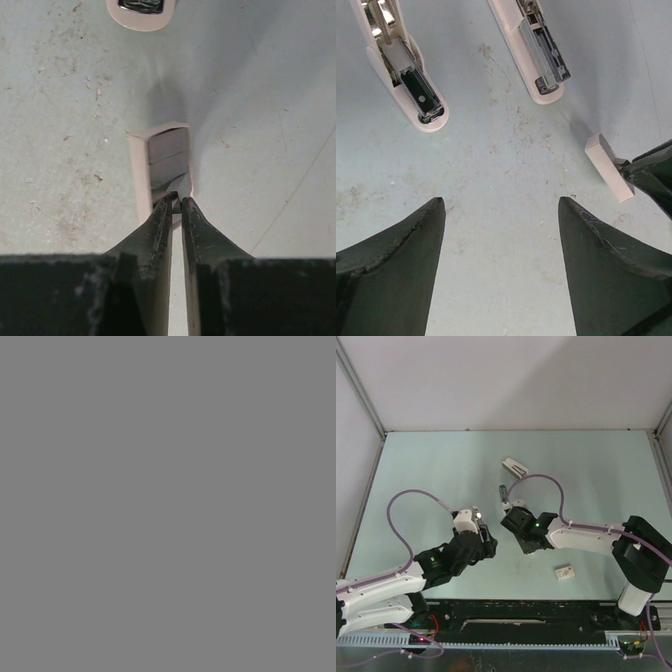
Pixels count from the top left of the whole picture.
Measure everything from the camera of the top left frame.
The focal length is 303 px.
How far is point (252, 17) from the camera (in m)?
0.145
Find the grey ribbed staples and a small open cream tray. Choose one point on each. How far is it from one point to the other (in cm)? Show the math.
Grey ribbed staples: at (167, 154), depth ~ 15.4 cm
Small open cream tray: at (140, 175), depth ~ 15.8 cm
Difference in the image plane ~ 1.8 cm
Depth difference = 15.8 - 15.4 = 0.4 cm
Straight-line distance = sqrt(difference in the image plane**2 + depth difference**2) = sqrt(1.8**2 + 0.4**2) = 1.8 cm
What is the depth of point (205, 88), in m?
0.156
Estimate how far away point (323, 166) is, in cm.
18.2
